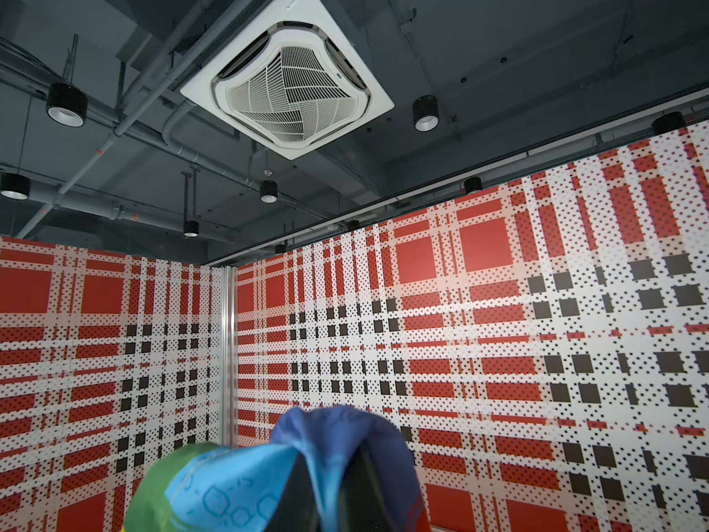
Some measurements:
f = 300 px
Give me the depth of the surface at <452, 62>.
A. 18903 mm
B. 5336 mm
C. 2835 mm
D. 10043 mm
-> C. 2835 mm
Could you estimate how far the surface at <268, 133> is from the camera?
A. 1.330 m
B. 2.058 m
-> B. 2.058 m
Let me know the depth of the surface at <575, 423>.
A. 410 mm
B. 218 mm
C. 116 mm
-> A. 410 mm
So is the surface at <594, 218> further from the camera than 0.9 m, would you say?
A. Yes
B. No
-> B. No
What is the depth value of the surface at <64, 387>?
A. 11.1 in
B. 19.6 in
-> B. 19.6 in
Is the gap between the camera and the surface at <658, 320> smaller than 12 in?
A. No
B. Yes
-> A. No
